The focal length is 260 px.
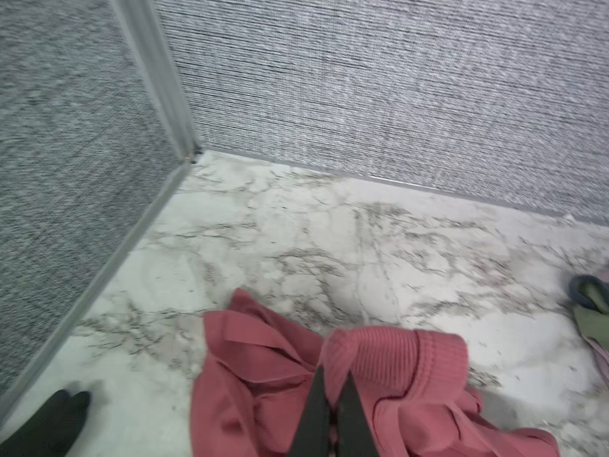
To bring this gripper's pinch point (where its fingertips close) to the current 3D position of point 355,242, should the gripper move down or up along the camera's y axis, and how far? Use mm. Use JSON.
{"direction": "up", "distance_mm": 31}

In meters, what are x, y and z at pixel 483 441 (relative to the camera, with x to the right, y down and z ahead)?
(0.158, 0.174, 0.204)

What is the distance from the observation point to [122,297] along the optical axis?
376 mm

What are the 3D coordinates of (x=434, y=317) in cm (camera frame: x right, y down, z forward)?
(19.0, 12.0, 34.9)

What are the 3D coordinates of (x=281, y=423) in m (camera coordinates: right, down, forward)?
(-0.021, 0.177, 0.248)

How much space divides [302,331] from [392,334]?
26.5cm

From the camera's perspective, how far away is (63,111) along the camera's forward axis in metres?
0.375

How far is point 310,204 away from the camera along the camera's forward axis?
1.563ft

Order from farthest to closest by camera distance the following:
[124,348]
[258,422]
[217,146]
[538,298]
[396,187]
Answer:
[217,146], [396,187], [538,298], [124,348], [258,422]

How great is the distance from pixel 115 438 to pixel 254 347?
0.529 feet

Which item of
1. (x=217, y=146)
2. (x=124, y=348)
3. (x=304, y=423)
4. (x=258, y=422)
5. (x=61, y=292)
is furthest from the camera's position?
(x=217, y=146)

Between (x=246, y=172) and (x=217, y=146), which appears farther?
(x=217, y=146)

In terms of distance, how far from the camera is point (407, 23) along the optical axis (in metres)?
0.359

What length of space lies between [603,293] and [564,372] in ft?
0.408

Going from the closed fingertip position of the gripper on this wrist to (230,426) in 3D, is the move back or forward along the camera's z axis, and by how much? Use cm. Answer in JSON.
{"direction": "forward", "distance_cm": 15.3}

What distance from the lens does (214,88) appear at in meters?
0.507

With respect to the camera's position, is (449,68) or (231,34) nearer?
(449,68)

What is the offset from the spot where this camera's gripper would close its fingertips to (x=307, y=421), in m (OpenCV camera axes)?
(-0.008, -0.006, -0.026)

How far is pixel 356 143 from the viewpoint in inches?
20.16

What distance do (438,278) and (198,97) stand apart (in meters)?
0.541

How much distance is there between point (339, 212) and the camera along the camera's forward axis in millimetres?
465

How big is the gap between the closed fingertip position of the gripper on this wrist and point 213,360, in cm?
22.0

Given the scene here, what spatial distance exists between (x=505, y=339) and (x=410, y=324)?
0.444ft

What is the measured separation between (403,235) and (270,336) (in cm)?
27.5

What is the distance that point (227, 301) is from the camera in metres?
0.369

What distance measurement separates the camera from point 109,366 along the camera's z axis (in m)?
0.325

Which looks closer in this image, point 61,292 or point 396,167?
point 61,292
